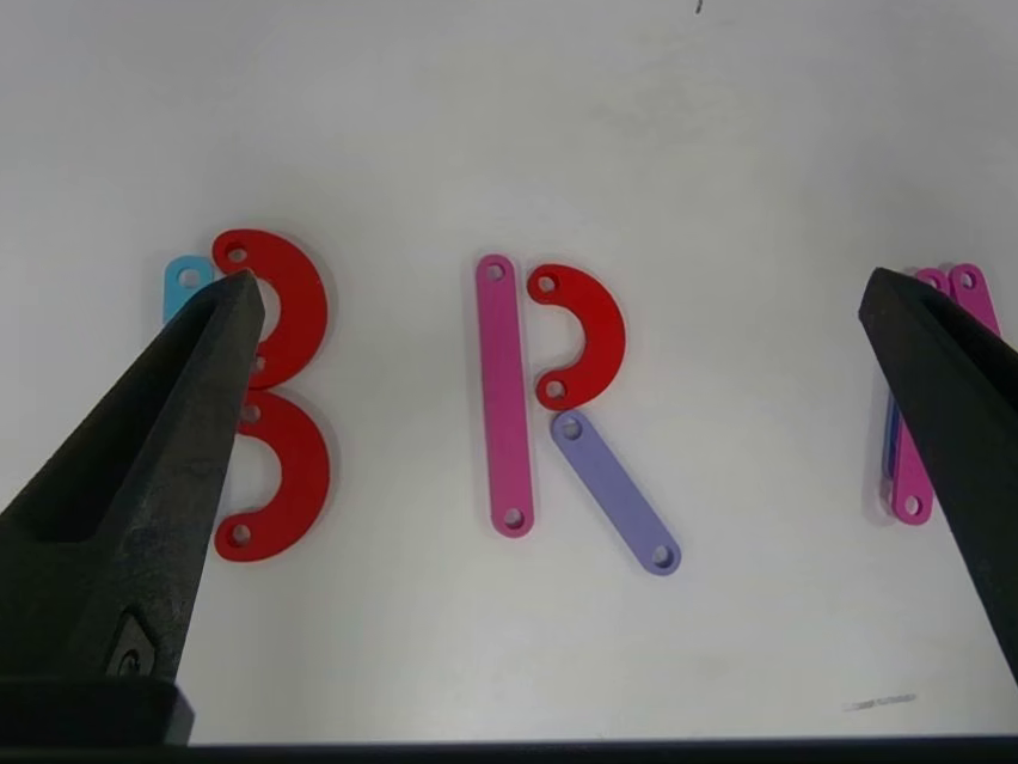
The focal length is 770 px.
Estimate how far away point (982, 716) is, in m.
0.363
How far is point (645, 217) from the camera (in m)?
0.386
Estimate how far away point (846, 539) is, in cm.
37.0
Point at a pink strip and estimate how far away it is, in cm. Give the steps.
Position in the image: (508, 451)
Edges: (495, 254), (513, 537)
Size in pixels = √((513 - 495)² + (537 - 254)²) = 284 px
Actual size ≈ 13.0 cm
Distance from the camera = focal length × actual size / size in pixels = 770 × 13.0 / 284 = 35.2 cm
